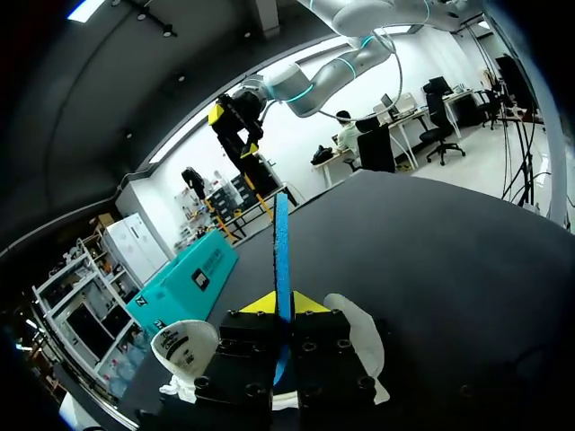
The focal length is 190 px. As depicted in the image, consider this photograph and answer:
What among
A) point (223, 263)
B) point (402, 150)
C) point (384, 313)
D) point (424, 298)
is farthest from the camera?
point (402, 150)

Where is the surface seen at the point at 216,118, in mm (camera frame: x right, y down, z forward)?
(-114, -169, 267)

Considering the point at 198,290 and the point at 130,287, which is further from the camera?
the point at 130,287

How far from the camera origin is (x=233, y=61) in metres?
2.199

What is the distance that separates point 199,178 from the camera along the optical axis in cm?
258.7

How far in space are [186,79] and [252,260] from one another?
3.387 m

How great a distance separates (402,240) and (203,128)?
353.8 cm

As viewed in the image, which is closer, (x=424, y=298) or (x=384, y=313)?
(x=424, y=298)

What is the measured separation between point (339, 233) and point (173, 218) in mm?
3798

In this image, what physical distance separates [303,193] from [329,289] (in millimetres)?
2888

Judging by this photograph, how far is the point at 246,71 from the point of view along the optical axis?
2282 millimetres

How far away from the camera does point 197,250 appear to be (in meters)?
0.556

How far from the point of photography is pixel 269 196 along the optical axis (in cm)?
267.5

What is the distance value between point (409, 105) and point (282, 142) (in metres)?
2.548

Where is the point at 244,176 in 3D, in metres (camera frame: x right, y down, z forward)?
(-0.538, -0.575, 2.411)

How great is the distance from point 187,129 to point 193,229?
73.29 inches

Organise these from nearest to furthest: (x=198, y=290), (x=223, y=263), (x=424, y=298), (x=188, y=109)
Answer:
1. (x=424, y=298)
2. (x=198, y=290)
3. (x=223, y=263)
4. (x=188, y=109)

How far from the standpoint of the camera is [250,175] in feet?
7.878

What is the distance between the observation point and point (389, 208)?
0.407m

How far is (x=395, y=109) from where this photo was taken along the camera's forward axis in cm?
223.8

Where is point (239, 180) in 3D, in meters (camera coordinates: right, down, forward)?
(-0.691, -0.585, 2.732)

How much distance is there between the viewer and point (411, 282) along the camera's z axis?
0.206 meters

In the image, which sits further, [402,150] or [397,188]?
[402,150]
